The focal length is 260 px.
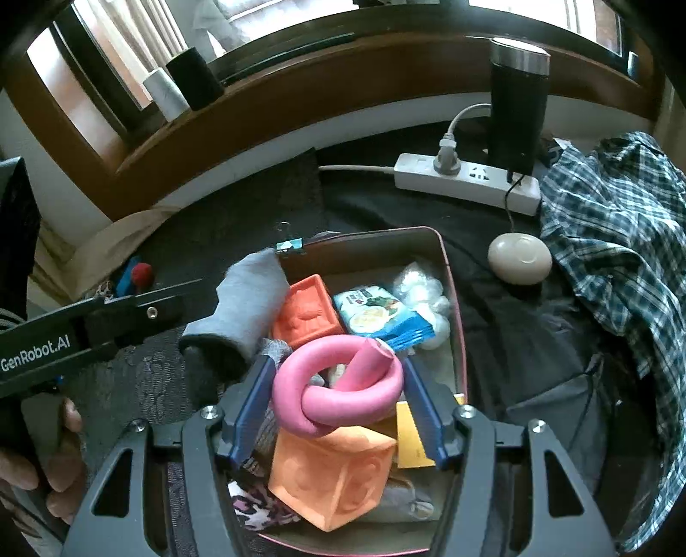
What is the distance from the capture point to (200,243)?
14.87 inches

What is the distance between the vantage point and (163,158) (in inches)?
13.68

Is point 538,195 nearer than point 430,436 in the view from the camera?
No

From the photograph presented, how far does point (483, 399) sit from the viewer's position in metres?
0.180

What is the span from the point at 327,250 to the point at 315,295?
0.047 metres

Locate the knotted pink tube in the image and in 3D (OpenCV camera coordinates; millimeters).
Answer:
(339, 390), at (1, 44, 111)

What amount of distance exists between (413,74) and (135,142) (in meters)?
0.551

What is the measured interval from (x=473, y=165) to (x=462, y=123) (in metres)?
0.176

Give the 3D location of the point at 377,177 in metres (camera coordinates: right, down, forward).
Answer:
(0.053, -0.156, 0.332)

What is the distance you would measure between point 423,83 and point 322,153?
8.51 inches

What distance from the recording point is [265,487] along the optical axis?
139 millimetres

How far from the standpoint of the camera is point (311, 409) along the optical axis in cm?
10.1

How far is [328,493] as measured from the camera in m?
0.109

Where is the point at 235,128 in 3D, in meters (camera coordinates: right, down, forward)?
(-0.168, -0.267, 0.345)

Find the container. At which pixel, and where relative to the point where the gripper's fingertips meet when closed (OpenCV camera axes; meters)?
(446, 275), offset (0.082, -0.049, 0.061)

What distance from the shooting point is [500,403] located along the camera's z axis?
173 mm

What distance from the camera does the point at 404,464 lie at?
13.2 centimetres

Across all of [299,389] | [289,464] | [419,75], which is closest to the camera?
[299,389]

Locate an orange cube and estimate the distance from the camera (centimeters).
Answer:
(330, 480), 11.2 centimeters

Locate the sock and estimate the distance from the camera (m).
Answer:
[249, 300], 0.164 m

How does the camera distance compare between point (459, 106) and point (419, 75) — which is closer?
point (419, 75)
